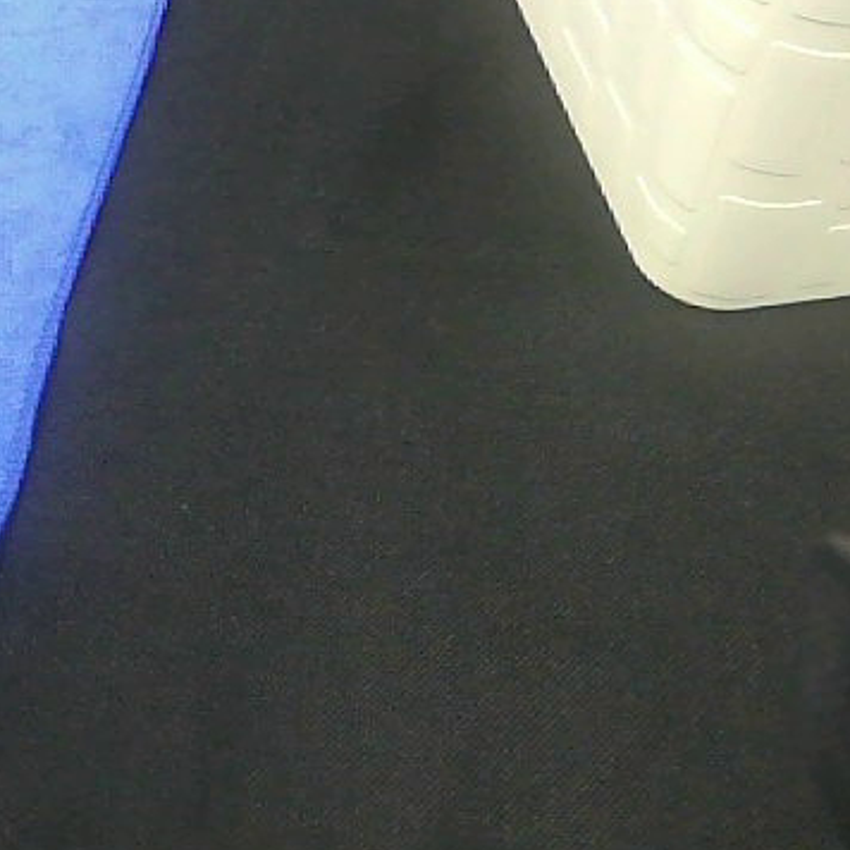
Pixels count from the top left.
Operator: What's the straight-line gap from fingertip to the white bin at [746, 84]?
Options: 0.040 meters | 0.077 meters | 0.287 meters | 0.149 meters
Robot: 0.287 meters
